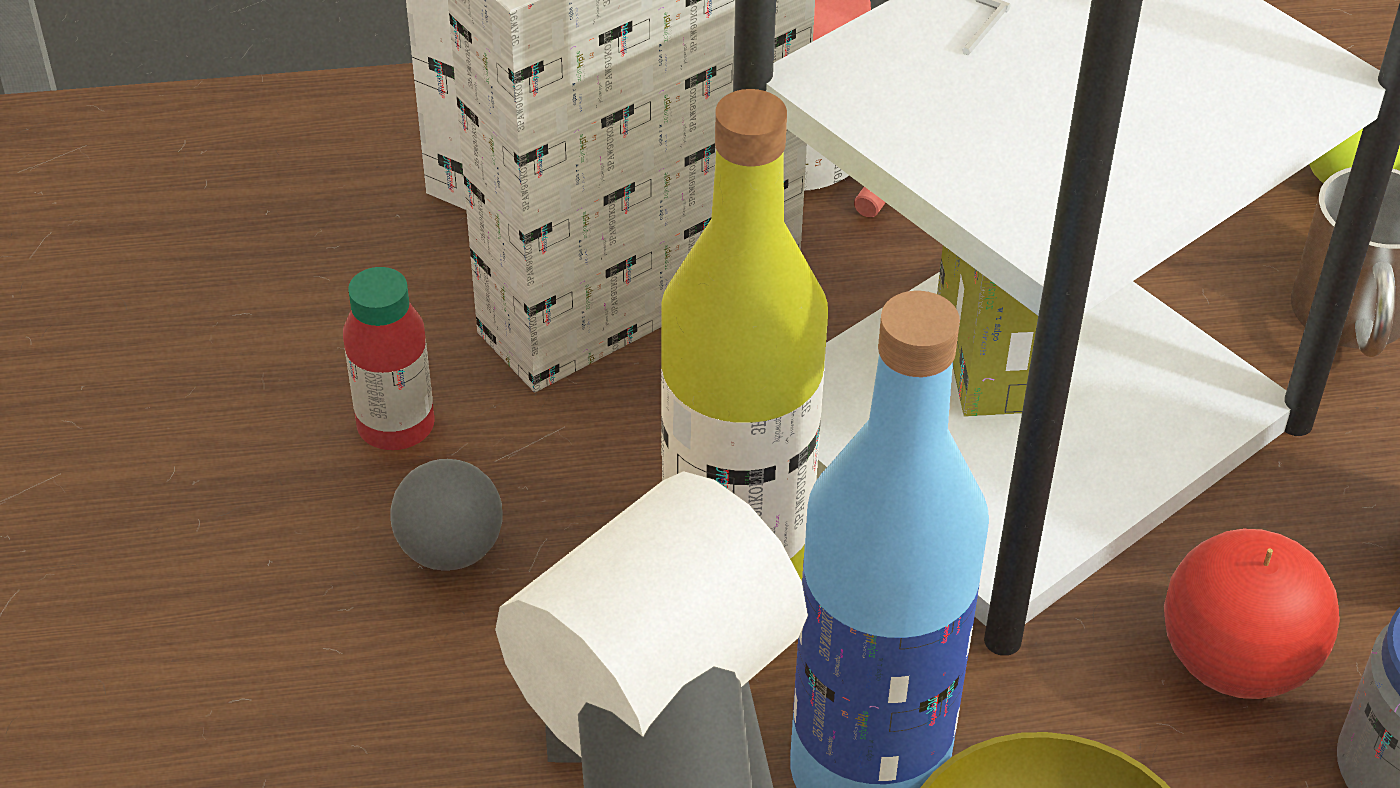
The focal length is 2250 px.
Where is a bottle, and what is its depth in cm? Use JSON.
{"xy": [747, 334], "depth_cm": 99.2}
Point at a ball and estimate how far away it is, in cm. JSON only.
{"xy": [446, 514], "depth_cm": 111.6}
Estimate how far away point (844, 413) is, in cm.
120.9
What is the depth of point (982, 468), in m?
1.18
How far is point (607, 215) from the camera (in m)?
1.19
